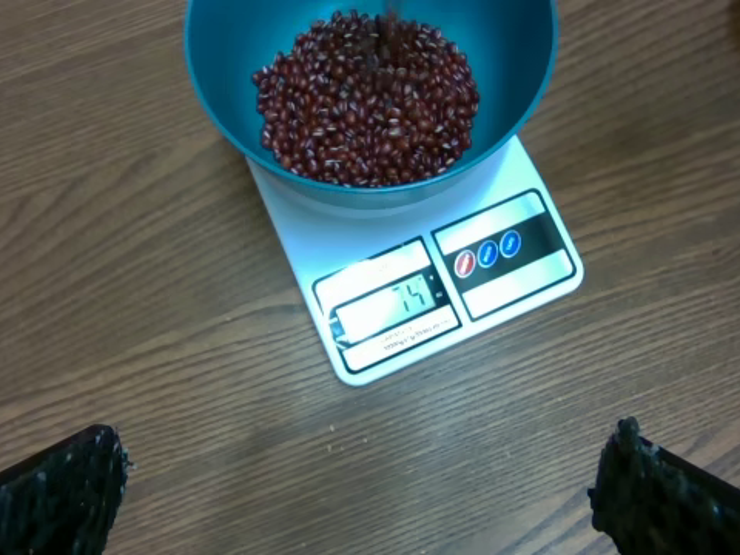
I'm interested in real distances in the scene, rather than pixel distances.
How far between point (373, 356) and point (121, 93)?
24.5 cm

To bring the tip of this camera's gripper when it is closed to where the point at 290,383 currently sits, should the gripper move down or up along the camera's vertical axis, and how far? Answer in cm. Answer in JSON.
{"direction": "down", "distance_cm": 2.6}

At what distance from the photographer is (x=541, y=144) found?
31.9 cm

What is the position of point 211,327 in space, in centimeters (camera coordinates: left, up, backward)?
(9.3, -2.9, -29.4)

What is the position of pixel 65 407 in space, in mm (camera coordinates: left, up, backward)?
(174, -75, -284)

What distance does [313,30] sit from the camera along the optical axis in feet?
0.944

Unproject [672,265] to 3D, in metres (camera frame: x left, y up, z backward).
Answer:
(-0.181, 0.007, -0.299)

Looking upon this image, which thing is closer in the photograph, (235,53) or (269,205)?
(235,53)

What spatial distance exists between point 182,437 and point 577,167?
286 mm

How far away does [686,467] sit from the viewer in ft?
0.250

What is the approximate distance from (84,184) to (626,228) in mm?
341

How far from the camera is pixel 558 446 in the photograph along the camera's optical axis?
27.5 cm

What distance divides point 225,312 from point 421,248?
0.396ft

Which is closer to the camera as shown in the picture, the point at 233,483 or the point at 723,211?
the point at 233,483

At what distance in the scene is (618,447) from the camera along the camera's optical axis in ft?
0.297

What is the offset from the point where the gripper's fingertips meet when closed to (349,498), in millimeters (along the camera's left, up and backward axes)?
(10, -86, -175)

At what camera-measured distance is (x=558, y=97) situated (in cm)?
32.7

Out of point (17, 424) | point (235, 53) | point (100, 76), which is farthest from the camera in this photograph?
point (100, 76)

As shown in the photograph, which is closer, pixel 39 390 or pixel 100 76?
pixel 39 390

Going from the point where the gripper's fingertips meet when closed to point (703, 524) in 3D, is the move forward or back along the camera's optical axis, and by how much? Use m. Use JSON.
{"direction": "back", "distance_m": 0.027}

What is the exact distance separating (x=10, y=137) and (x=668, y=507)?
0.400 metres

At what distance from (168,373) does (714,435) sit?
0.309 meters

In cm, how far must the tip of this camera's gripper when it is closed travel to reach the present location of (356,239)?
19.5

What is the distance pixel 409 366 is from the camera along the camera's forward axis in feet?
0.939

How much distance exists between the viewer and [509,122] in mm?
231

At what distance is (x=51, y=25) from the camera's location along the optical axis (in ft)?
1.145

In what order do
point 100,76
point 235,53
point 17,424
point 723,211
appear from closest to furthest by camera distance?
point 235,53 → point 17,424 → point 723,211 → point 100,76
